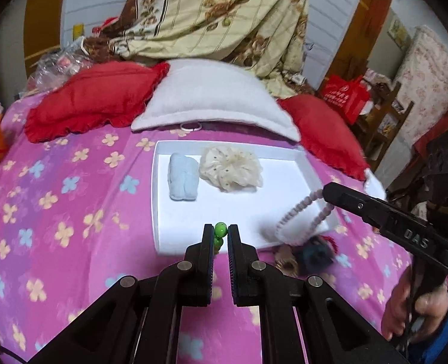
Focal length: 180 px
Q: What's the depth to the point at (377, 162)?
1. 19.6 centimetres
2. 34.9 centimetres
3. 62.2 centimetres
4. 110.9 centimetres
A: 4.
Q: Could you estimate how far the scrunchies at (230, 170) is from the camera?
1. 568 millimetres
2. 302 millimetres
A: 2.
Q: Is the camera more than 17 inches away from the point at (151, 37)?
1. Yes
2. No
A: 1.
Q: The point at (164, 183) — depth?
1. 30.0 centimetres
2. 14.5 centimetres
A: 1.
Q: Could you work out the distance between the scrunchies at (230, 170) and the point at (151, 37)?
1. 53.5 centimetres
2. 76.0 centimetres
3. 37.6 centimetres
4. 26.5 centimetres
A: 2.
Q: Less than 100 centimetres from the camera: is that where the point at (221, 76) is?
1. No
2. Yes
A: 2.
